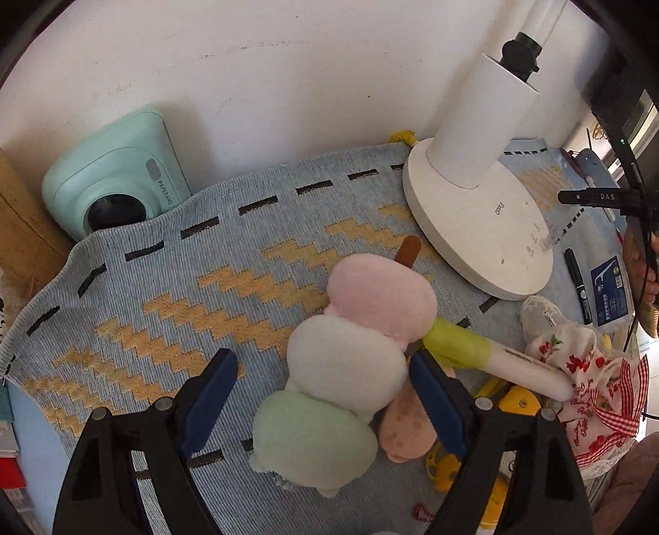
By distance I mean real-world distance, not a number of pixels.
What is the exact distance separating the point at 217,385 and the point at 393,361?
0.234 ft

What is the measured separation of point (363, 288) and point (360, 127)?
136mm

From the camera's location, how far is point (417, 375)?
9.9 centimetres

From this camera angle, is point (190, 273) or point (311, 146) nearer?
point (190, 273)

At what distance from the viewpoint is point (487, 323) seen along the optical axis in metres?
0.14

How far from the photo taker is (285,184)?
165 millimetres

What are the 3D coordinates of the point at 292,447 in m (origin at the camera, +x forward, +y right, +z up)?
(0.081, -0.012, -0.062)

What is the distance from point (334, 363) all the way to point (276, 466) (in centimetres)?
4.9

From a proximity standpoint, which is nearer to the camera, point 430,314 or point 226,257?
point 430,314

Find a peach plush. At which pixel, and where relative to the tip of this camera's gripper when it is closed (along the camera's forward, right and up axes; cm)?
(408,428), offset (-2.7, 4.1, -3.7)

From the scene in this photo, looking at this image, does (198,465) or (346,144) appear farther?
(346,144)

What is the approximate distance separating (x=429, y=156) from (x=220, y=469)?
0.819 ft

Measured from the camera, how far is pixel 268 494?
94 millimetres

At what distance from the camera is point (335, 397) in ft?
0.31

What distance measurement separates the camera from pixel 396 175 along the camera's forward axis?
18.2 cm

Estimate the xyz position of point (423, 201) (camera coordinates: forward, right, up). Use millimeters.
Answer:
(154, 66, 53)

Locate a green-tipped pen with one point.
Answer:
[494, 362]

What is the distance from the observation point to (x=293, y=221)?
0.16 meters

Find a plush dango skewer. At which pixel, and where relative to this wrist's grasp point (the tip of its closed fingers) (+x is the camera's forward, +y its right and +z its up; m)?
(346, 362), offset (-0.033, 0.009, 0.002)

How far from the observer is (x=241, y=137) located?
0.456ft

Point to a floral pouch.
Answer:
(585, 379)
